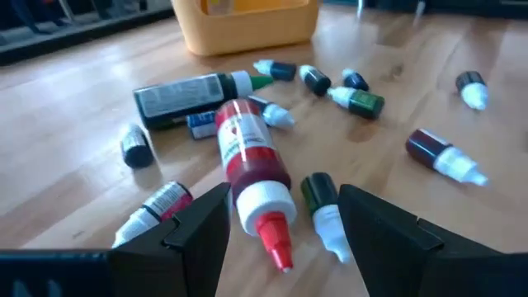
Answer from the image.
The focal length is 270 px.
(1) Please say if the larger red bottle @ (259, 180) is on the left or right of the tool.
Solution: left
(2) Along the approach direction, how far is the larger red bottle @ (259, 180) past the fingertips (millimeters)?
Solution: 30 millimeters
